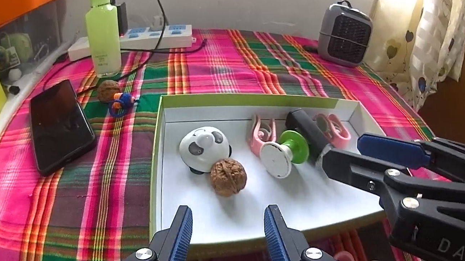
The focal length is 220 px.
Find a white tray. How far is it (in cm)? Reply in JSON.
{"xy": [300, 216], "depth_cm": 17.1}
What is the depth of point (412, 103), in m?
0.505
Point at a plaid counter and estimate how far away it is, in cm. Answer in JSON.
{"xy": [48, 216], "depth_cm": 14.2}
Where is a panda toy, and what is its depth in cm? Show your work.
Position in the image: (205, 149)
Edges: (185, 163), (223, 133)
Apparent size = √((223 - 185)² + (163 - 133)²) = 48 px
Physical size ≈ 4.3 cm
Depth = focal length × physical size / apparent size = 220 × 4.3 / 48 = 19.7 cm
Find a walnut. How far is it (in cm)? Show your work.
Position in the image: (228, 178)
Edges: (221, 159), (235, 194)
Apparent size = √((235 - 221)² + (194 - 159)²) = 38 px
Physical size ≈ 2.9 cm
Depth = focal length × physical size / apparent size = 220 × 2.9 / 38 = 16.8 cm
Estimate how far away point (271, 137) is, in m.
0.205
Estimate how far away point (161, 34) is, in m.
0.332
